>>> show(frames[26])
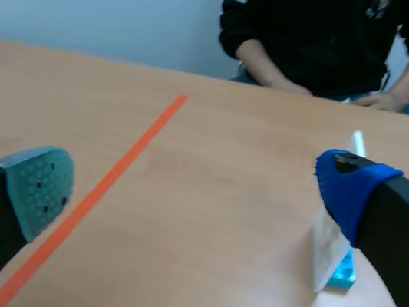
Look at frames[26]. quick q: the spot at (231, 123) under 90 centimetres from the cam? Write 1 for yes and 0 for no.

1

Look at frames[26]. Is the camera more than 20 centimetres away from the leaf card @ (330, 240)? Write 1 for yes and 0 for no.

1

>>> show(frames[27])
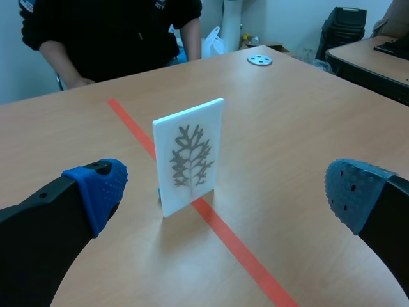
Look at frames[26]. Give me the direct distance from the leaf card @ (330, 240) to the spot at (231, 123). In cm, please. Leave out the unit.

30.5

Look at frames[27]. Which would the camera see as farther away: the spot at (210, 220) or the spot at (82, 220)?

spot at (210, 220)

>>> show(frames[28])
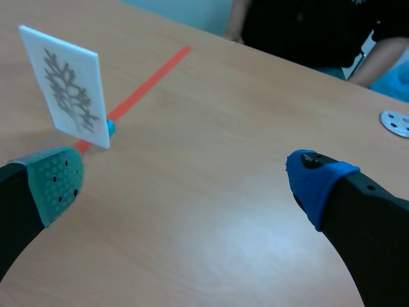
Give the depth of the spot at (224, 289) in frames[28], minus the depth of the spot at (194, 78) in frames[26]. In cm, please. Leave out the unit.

-40.8

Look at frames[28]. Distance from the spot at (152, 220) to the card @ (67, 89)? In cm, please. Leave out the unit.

19.1

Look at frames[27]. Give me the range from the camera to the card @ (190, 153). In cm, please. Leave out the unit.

30.2

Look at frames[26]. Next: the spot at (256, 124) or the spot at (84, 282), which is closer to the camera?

spot at (84, 282)

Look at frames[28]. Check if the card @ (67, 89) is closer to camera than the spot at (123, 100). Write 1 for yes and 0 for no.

1

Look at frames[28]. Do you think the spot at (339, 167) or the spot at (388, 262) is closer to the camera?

spot at (388, 262)

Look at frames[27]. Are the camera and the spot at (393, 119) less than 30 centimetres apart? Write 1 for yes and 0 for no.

0

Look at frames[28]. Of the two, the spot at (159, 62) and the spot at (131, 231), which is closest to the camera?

spot at (131, 231)

